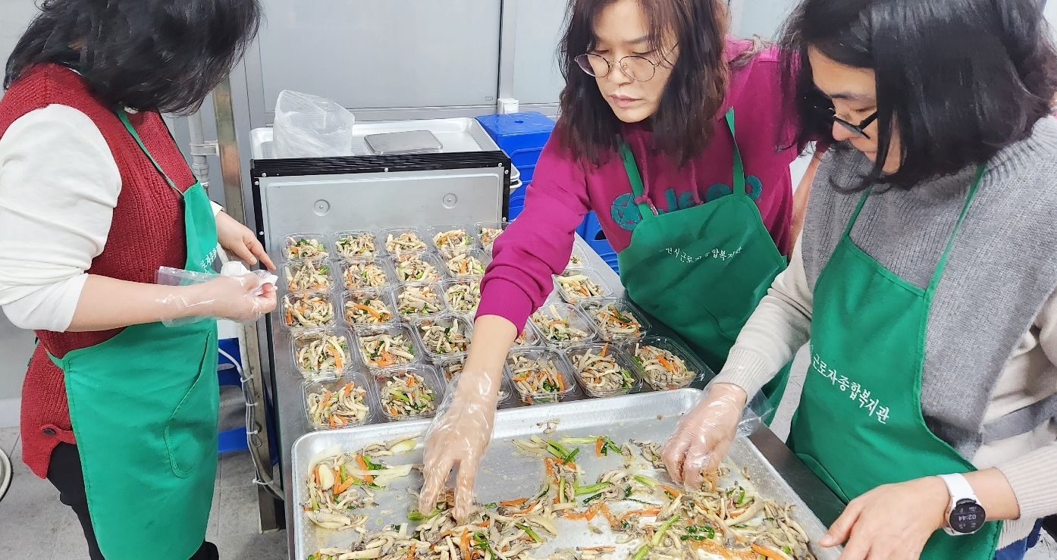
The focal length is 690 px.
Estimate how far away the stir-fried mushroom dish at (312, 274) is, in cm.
218.8
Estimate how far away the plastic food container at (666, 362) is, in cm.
185.4
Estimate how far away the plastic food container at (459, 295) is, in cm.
215.0
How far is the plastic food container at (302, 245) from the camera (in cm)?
238.5
